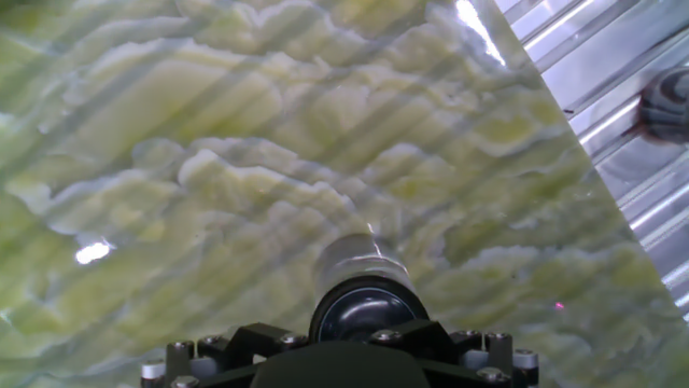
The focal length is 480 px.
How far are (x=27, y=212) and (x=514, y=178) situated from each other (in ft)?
1.108

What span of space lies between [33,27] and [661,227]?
0.457 meters

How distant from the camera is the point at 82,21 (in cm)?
30.9

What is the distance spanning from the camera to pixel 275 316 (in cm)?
36.0

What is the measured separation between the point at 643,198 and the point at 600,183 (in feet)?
0.122

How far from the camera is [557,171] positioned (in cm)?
35.0

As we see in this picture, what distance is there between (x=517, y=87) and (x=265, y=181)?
18.5 centimetres

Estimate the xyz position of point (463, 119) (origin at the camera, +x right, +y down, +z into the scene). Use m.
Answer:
(0.080, -0.049, 0.337)

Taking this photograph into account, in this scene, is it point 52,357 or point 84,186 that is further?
point 52,357

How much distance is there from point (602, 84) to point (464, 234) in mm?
141

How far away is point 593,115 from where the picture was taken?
34.4 cm

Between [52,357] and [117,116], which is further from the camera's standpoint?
[52,357]

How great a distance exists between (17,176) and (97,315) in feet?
0.360

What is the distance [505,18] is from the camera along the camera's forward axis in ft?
1.067

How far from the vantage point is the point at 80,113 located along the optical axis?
320mm

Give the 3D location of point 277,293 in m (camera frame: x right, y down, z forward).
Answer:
(-0.052, 0.076, 0.356)

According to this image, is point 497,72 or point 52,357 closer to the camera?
point 497,72

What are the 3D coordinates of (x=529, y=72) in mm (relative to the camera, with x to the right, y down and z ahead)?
(124, -80, 334)

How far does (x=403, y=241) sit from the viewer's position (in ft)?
1.161

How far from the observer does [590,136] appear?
347 millimetres

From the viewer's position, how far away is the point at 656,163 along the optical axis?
13.99 inches
